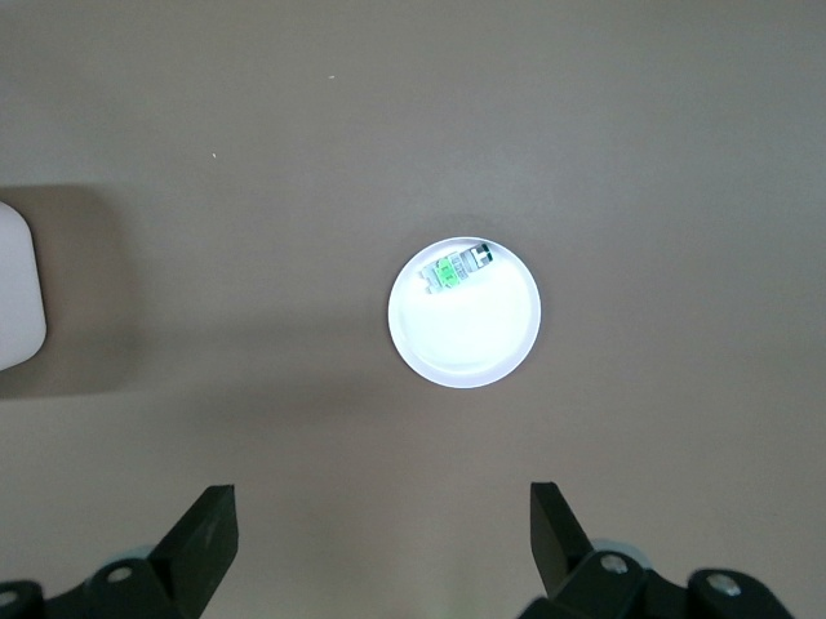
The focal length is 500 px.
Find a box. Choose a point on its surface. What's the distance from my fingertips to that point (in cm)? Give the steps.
Where the fingertips would meet: at (382, 493), depth ≈ 16.4 cm
Box: at (14, 292), depth ≈ 55.0 cm
Forward = object depth − fingertip depth = 55.0 − 16.4 = 38.6 cm
Right of the fingertips ≈ -43.5 cm
Down from the fingertips ≈ -8.1 cm
Total distance = √(forward² + right² + down²) = √(38.6² + (-43.5)² + (-8.1)²) = 58.7 cm
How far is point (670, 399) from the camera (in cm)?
64.2
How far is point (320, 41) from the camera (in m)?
0.577
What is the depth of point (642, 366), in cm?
63.5
